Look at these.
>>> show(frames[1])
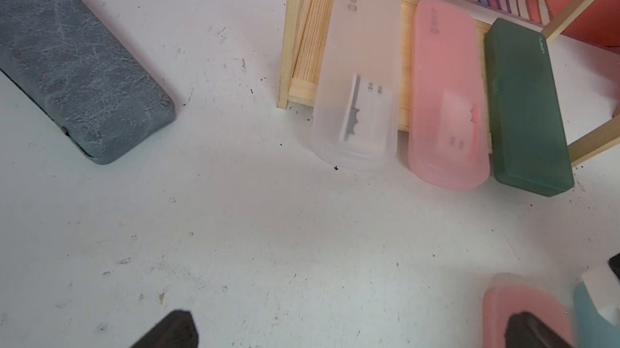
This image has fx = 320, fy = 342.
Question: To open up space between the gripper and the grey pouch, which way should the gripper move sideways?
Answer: right

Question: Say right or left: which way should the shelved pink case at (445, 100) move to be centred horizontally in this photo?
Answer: left

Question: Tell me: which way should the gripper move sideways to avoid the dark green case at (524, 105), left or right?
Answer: left

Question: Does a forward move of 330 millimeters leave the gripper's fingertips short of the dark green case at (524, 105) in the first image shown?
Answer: No.

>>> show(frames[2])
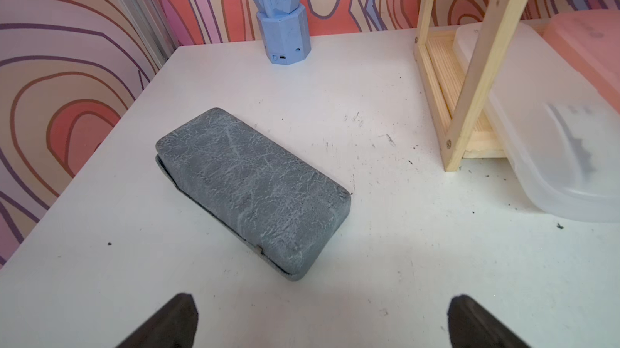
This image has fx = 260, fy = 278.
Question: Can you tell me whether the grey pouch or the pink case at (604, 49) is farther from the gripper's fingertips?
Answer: pink case

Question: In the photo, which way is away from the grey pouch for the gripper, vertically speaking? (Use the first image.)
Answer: down

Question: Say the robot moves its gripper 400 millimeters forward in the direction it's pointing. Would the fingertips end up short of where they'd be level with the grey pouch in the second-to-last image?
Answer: No.

